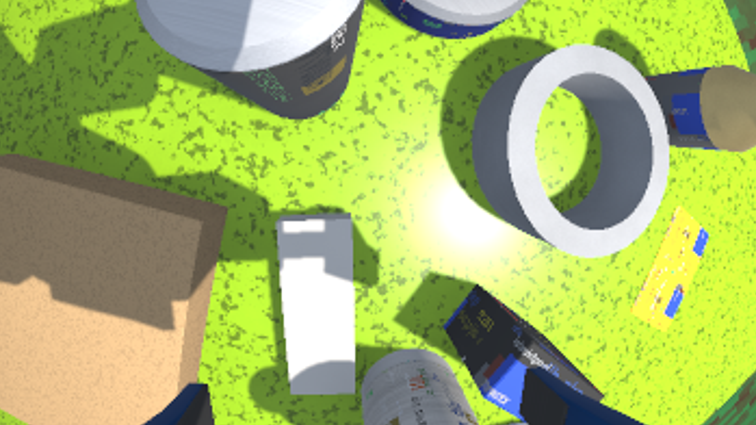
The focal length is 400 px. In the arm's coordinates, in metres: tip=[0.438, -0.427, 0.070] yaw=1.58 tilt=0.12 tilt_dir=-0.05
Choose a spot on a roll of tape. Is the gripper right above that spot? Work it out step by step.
Roll of tape: pixel (620, 142)
Going straight down, the gripper lands at: (355, 290)
Gap right in the image ≈ 0.154 m
Gap up in the image ≈ 0.090 m
Image right, in the arm's axes = (cos(yaw), sin(yaw)) = (cos(1.58), sin(1.58)) = (-0.009, 1.000)
Image up, in the arm's axes = (-sin(yaw), cos(yaw)) = (-1.000, -0.009)
Move = gap right × image right + gap up × image up = 0.154 × (-0.009, 1.000) + 0.090 × (-1.000, -0.009) = (-0.091, 0.153) m
Target = tip + move = (0.438, -0.427) + (-0.091, 0.153) = (0.347, -0.274) m
Length of the move = √((-0.091)² + 0.153²) = 0.178 m
Lined up (within 0.02 m)? 0.178 ≥ 0.02, so no
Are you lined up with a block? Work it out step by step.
Block: pixel (317, 302)
Going straight down, the gripper lands at: (355, 290)
Gap right in the image ≈ -0.020 m
Gap up in the image ≈ 0.002 m
Image right, in the arm's axes = (cos(yaw), sin(yaw)) = (cos(1.58), sin(1.58)) = (-0.009, 1.000)
Image up, in the arm's axes = (-sin(yaw), cos(yaw)) = (-1.000, -0.009)
Move = gap right × image right + gap up × image up = -0.020 × (-0.009, 1.000) + 0.002 × (-1.000, -0.009) = (-0.002, -0.020) m
Target = tip + move = (0.438, -0.427) + (-0.002, -0.020) = (0.436, -0.447) m
Length of the move = √((-0.002)² + (-0.020)²) = 0.02010 m
Lined up (within 0.02 m)? 0.02010 ≥ 0.02, so no
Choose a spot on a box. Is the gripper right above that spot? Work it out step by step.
Box: pixel (505, 350)
Going straight down, the gripper lands at: (355, 290)
Gap right in the image ≈ 0.064 m
Gap up in the image ≈ -0.007 m
Image right, in the arm's axes = (cos(yaw), sin(yaw)) = (cos(1.58), sin(1.58)) = (-0.009, 1.000)
Image up, in the arm's axes = (-sin(yaw), cos(yaw)) = (-1.000, -0.009)
Move = gap right × image right + gap up × image up = 0.064 × (-0.009, 1.000) + (-0.007) × (-1.000, -0.009) = (0.006, 0.064) m
Target = tip + move = (0.438, -0.427) + (0.006, 0.064) = (0.444, -0.363) m
Length of the move = √(0.006² + 0.064²) = 0.064 m
Lined up (within 0.02 m)? 0.064 ≥ 0.02, so no
